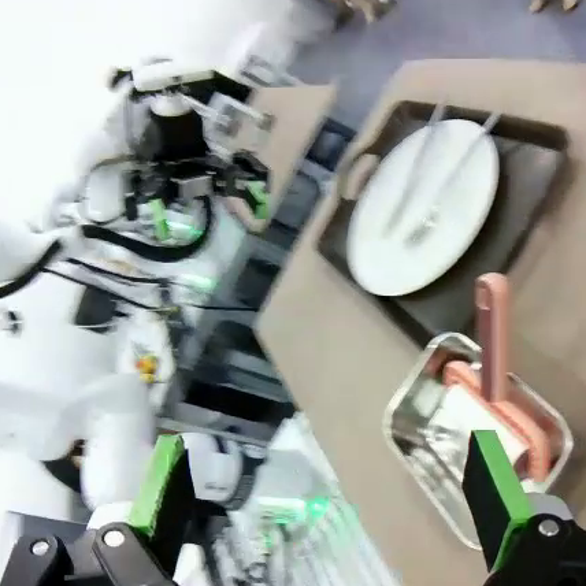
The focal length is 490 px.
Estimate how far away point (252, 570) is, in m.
0.920
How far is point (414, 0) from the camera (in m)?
3.028
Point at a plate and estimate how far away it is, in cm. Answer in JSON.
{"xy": [389, 266], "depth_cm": 64.1}
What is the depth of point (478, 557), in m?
0.399
